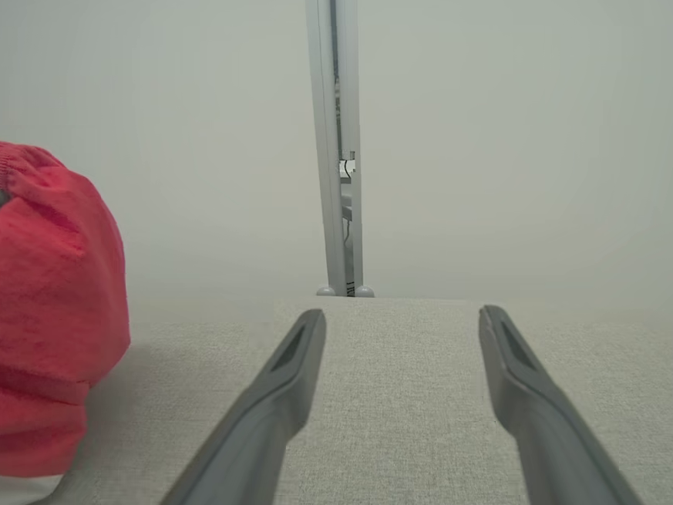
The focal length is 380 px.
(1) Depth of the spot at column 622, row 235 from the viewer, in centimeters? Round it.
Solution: 62 cm
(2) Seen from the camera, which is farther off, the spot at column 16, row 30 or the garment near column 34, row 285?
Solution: the spot at column 16, row 30
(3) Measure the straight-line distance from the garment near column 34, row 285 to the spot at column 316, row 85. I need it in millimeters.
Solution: 527 mm
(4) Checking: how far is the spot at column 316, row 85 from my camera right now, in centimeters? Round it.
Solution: 62 cm
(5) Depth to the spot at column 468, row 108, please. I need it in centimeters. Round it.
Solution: 59 cm
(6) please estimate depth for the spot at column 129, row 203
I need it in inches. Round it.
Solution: 30 in
